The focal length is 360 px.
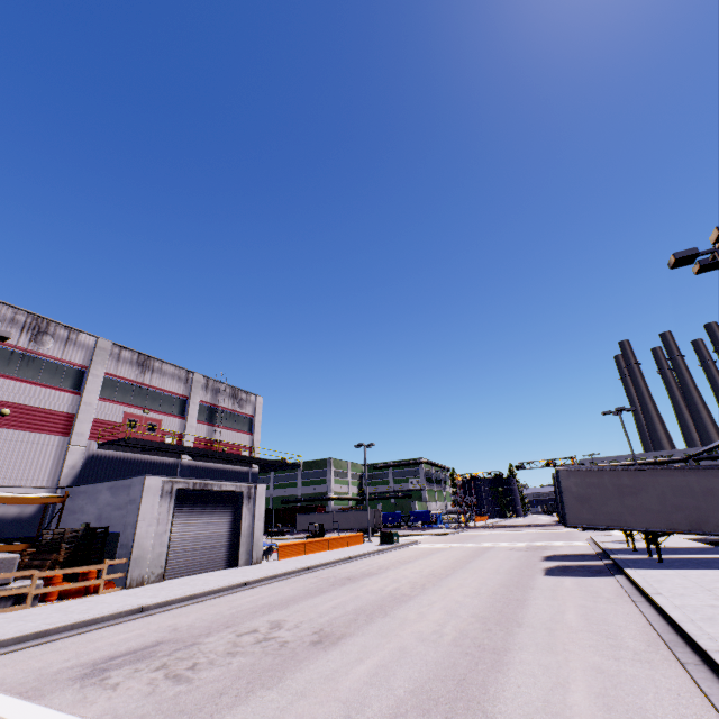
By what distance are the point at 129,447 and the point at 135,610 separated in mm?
15880

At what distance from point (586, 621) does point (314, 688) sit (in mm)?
7221

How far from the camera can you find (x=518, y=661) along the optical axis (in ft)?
23.0

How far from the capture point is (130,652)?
873 centimetres

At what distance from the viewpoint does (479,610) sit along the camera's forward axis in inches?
422

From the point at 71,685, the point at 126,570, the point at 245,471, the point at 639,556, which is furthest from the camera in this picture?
the point at 245,471

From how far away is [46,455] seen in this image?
837 inches

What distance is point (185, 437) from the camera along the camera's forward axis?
97.0 feet

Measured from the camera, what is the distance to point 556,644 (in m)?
7.77

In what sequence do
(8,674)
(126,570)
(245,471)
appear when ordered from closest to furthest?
(8,674) < (126,570) < (245,471)

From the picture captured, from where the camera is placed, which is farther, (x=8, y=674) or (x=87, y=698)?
(x=8, y=674)

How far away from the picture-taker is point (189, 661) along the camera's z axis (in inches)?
313

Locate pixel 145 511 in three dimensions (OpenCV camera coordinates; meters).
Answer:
(-10.46, 7.44, 17.56)

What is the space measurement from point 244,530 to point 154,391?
43.8ft

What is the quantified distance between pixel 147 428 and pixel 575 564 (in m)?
28.8

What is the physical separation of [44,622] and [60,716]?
7.17m

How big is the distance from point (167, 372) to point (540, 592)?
94.8 ft

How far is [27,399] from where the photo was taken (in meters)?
21.0

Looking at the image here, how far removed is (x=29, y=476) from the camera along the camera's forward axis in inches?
801

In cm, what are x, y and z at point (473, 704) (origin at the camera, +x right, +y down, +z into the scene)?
(175, 530, 552)

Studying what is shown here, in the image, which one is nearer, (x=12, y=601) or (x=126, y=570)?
(x=12, y=601)

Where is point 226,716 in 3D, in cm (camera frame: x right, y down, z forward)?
(-207, 554, 558)

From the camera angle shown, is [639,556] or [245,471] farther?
[245,471]
